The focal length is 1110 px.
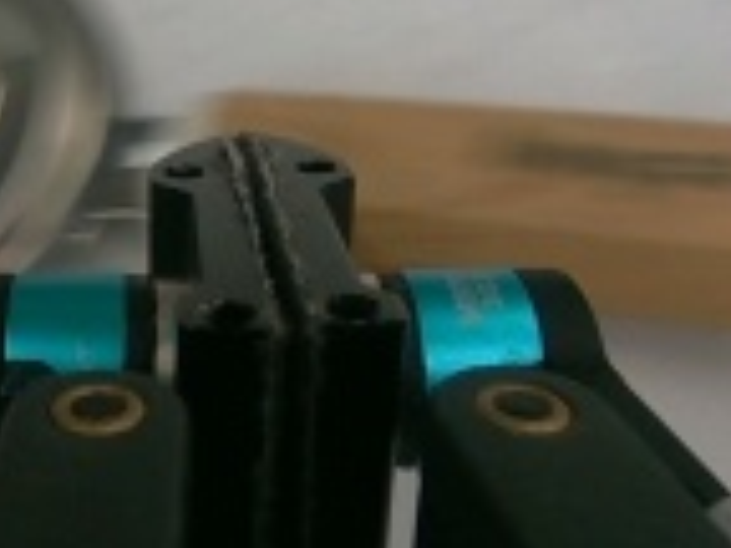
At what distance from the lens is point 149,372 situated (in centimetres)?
8.0

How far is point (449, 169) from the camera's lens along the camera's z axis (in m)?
0.103

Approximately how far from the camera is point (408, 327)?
8.4 centimetres

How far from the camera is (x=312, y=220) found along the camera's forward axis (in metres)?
0.088

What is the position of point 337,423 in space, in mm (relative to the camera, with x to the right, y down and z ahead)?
(-2, 10, 78)

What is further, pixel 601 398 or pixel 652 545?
pixel 601 398

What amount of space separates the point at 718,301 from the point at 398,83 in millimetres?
47

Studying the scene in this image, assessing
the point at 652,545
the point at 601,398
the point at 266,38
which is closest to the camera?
the point at 652,545

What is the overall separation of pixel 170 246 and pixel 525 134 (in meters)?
0.034

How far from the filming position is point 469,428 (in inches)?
2.79

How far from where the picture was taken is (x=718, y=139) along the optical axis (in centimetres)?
12.2

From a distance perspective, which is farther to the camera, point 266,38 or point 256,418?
point 266,38

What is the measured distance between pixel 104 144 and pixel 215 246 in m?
0.058

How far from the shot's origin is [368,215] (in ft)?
0.335

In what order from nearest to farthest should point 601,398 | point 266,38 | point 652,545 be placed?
1. point 652,545
2. point 601,398
3. point 266,38

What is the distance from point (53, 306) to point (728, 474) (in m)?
0.076

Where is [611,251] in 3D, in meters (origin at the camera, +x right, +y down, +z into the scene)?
(0.024, -0.003, 0.118)

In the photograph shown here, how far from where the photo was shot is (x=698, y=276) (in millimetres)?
119

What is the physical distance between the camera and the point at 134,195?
12.8cm

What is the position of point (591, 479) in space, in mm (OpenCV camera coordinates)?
(12, 11, 67)

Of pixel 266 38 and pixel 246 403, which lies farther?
pixel 266 38
